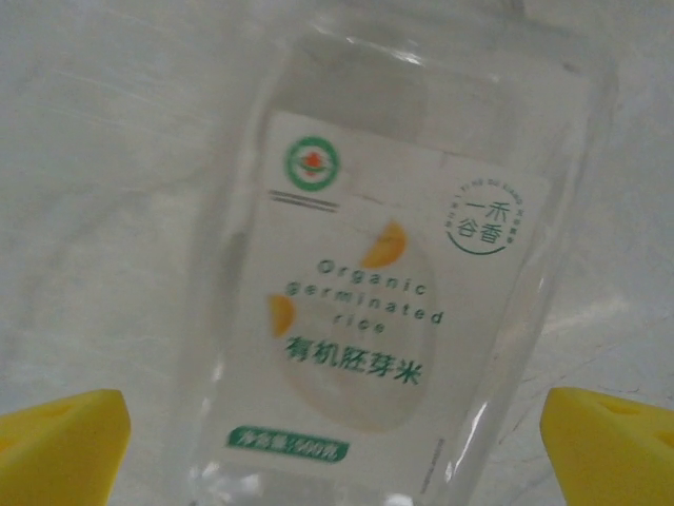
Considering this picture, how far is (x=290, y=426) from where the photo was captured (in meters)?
0.101

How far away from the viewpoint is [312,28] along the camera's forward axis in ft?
0.412

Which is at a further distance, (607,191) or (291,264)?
(607,191)

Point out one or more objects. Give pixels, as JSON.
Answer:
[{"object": "clear white-labelled bottle", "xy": [390, 274]}]

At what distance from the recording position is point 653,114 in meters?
0.133

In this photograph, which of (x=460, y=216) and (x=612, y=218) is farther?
(x=612, y=218)

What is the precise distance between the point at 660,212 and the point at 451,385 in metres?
0.105

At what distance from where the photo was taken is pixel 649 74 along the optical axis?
12.9cm

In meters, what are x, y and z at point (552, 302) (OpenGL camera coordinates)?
(0.081, -0.017, -0.150)

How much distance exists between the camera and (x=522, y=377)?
15.8 centimetres

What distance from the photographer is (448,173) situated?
87mm

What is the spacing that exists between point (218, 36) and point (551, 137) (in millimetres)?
111

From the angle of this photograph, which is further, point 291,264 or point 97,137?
point 97,137

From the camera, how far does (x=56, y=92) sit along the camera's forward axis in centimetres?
13.0

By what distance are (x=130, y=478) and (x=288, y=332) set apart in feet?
0.424

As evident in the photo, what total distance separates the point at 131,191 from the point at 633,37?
0.550 feet

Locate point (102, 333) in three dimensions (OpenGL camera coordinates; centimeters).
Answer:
(-8.5, -2.9, -15.3)

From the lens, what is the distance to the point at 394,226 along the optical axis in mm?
90
